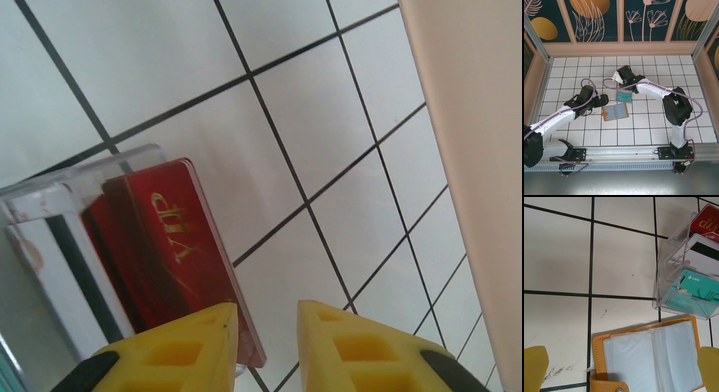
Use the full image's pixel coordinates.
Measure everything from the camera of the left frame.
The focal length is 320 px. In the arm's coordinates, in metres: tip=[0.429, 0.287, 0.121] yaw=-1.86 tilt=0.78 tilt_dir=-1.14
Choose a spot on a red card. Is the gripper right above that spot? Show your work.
Red card: at (163, 253)
Spot straight below the gripper: (215, 295)
Offset right in the image ≈ -0.013 m
Offset up in the image ≈ 0.014 m
Image right, in the arm's axes = (cos(yaw), sin(yaw)) = (cos(-1.86), sin(-1.86)) = (-0.285, -0.958)
Image up, in the arm's axes = (-sin(yaw), cos(yaw)) = (0.958, -0.285)
Move = offset right · image right + offset up · image up = -0.013 · (-0.285, -0.958) + 0.014 · (0.958, -0.285) = (0.017, 0.008) m
New position = tip + move = (0.429, 0.287) + (0.017, 0.008) = (0.446, 0.295) m
Length of the move = √(0.017² + 0.008²) = 0.019 m
Lined up (within 0.02 m)? 0.019 < 0.02, so yes
